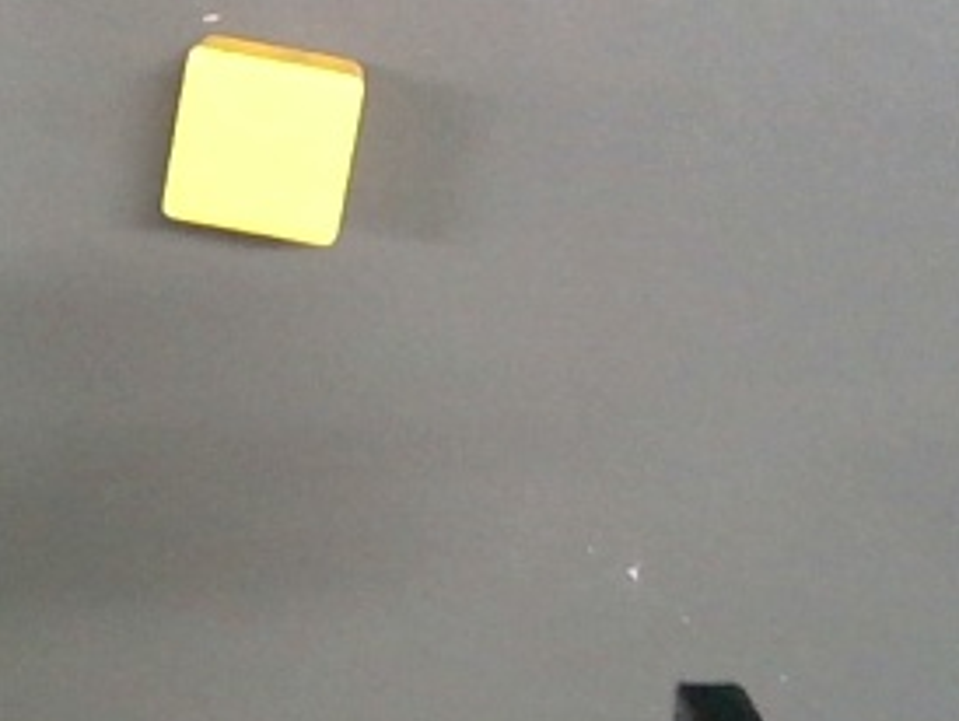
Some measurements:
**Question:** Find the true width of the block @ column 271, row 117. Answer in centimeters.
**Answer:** Around 4.9 centimeters

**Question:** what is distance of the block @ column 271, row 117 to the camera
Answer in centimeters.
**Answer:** Around 37.7 centimeters

